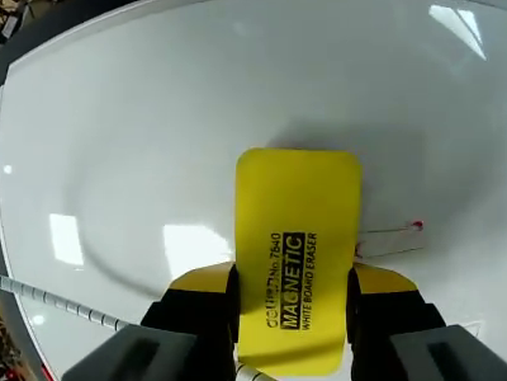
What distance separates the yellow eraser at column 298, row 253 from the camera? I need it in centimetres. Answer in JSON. {"estimate_cm": 9}
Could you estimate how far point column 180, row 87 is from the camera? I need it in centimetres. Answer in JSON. {"estimate_cm": 14}
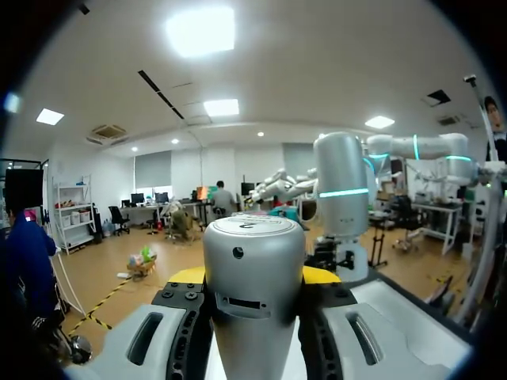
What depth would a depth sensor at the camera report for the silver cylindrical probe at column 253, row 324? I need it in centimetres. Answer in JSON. {"estimate_cm": 6}
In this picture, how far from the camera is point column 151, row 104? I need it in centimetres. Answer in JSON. {"estimate_cm": 210}
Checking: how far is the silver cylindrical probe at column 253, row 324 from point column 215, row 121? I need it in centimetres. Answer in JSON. {"estimate_cm": 386}
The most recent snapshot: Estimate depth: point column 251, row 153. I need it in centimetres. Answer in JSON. {"estimate_cm": 480}
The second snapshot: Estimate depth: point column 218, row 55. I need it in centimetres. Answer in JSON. {"estimate_cm": 137}
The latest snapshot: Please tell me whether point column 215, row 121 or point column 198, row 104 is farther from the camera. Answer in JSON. {"estimate": "point column 215, row 121"}
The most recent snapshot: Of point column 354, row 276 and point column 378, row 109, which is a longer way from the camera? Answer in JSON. {"estimate": "point column 378, row 109"}
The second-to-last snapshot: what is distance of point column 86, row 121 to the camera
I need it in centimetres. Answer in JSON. {"estimate_cm": 16}
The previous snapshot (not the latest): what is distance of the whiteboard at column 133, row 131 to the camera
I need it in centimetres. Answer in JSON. {"estimate_cm": 15}
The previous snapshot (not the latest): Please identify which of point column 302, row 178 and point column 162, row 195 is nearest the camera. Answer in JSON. {"estimate": "point column 302, row 178"}
